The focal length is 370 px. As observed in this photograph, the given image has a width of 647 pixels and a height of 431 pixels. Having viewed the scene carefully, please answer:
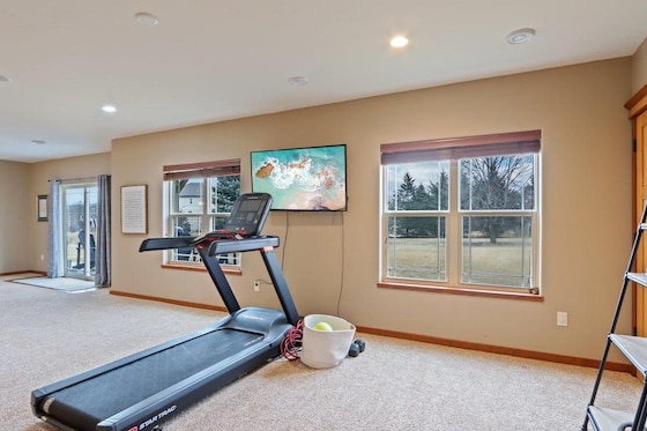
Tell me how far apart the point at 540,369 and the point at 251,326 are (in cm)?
251

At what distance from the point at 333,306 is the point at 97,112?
3610 millimetres

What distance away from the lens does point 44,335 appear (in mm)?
3781

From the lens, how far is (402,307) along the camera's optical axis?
3.72m

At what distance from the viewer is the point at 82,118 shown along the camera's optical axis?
4.73m

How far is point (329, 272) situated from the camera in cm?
410

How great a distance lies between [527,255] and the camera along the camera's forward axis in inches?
132

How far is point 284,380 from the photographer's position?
9.03 feet

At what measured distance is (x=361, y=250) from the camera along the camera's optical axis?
3941mm

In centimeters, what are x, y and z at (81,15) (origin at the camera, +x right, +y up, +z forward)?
(-152, 125, 237)

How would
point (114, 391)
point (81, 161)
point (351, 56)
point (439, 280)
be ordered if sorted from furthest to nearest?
point (81, 161) > point (439, 280) > point (351, 56) > point (114, 391)

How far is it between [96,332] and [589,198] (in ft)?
16.0

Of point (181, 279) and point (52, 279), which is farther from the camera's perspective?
point (52, 279)

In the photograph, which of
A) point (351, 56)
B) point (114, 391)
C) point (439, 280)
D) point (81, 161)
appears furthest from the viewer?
point (81, 161)

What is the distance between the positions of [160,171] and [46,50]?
261 centimetres

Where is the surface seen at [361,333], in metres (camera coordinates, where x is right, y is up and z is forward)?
(0.40, -1.25, 3.88)

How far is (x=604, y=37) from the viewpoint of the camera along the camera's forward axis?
266cm

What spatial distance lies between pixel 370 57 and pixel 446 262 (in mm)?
2043

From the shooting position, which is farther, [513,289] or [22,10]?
[513,289]

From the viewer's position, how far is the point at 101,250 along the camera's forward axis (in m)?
6.51

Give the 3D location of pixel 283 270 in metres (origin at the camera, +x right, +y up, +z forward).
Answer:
(-0.47, -0.66, 4.36)

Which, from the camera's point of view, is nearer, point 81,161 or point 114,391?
point 114,391

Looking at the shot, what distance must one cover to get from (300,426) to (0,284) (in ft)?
24.0
